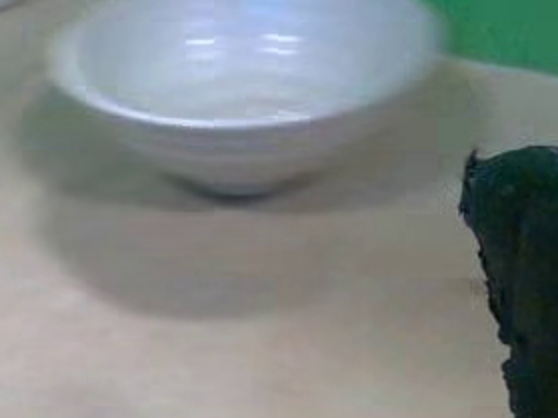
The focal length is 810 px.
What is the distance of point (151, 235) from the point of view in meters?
0.328

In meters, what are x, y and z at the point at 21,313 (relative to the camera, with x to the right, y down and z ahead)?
(-0.096, 0.039, 0.298)

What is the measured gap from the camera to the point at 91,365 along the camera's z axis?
0.903 feet

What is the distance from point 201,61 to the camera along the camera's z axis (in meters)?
0.391

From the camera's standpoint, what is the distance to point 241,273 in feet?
1.010

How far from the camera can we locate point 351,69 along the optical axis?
35.8cm

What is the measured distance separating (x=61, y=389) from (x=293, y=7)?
0.210 meters

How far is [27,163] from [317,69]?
146 mm

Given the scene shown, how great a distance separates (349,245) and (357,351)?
5.2 cm

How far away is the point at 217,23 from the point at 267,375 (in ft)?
0.628

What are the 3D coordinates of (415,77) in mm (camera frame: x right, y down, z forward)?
(49, -49, 302)

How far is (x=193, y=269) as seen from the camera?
1.019 feet

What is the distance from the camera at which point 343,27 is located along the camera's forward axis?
366mm

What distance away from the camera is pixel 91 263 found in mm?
318

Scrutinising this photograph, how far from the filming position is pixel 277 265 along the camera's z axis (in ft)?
1.014

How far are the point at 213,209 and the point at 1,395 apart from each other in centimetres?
11.5

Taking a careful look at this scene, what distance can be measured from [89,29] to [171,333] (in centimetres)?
15.4

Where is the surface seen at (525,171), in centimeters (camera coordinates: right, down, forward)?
(2.6, -0.4, 9.2)
